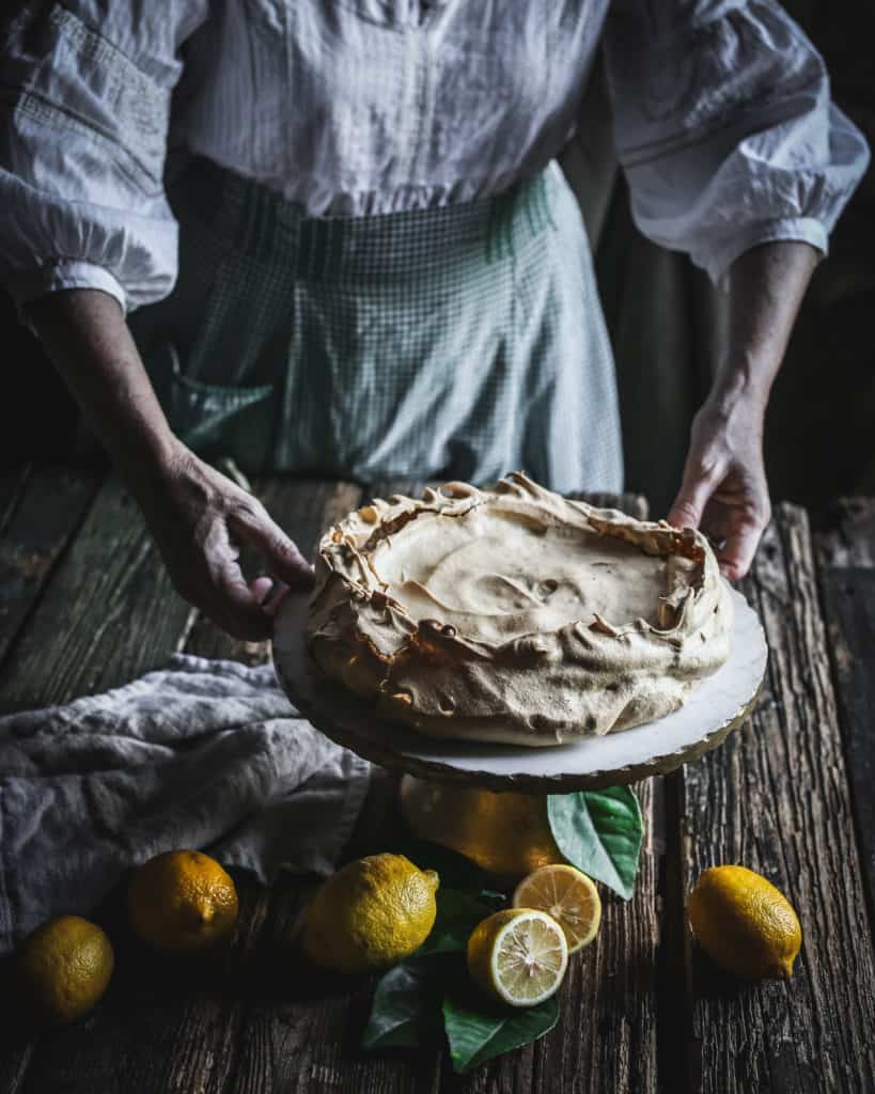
Give me the width of the halved lemon at pixel [517, 956], please. (Unit: meters) Format: JSON

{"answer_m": 0.05}

Give me the width of the whole lemon at pixel [371, 913], please. (Unit: meters) Format: JSON

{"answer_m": 0.06}

Give the true size of the cracked meringue crust along its longest axis. (Unit: meters) Format: JSON

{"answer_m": 0.25}

Figure out the length of the blouse cuff at pixel [767, 235]. (Unit: meters) Format: JSON

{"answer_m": 0.09}

